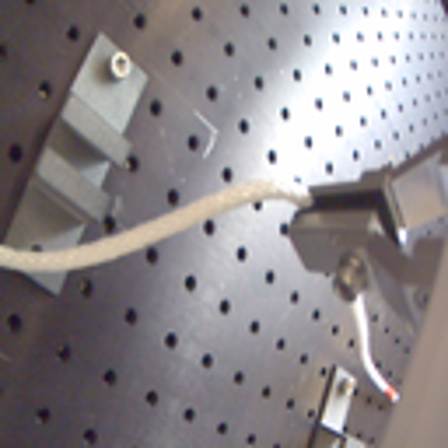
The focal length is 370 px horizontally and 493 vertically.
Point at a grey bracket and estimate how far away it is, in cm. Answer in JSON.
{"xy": [64, 194], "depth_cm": 12.4}
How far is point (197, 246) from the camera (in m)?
0.19
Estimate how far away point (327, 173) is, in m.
0.25
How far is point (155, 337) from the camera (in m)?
0.18
